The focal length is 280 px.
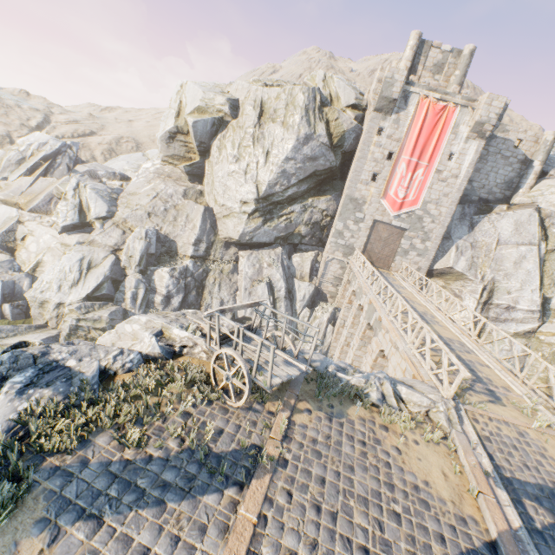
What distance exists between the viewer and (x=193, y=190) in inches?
1079

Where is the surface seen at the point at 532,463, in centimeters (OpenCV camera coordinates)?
(636, 463, 691)

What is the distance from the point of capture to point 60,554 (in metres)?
3.18

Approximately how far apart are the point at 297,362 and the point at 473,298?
23258 mm

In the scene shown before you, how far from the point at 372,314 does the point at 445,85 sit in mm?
23627

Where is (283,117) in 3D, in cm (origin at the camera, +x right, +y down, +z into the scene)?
(48, -1372, 2380)

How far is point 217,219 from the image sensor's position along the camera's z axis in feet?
86.5

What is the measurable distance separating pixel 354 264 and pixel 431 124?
1221 centimetres

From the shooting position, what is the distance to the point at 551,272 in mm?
22062

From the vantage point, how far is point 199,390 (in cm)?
578

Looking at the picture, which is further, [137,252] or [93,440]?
[137,252]

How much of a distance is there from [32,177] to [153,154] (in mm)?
14723

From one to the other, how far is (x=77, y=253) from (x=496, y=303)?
112ft

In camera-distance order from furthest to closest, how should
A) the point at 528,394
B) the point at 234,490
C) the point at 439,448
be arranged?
the point at 528,394 → the point at 439,448 → the point at 234,490

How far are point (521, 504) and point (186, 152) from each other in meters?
32.1

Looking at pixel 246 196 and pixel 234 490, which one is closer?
pixel 234 490

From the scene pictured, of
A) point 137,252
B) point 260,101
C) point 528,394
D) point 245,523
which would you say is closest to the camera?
point 245,523

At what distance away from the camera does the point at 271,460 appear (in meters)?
4.86

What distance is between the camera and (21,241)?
22.8 meters

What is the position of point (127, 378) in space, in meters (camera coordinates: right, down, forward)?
(-3.01, 2.02, 5.55)

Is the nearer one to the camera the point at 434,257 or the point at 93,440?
the point at 93,440

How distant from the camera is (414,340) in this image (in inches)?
450

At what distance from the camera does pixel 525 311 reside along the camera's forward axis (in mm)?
21609
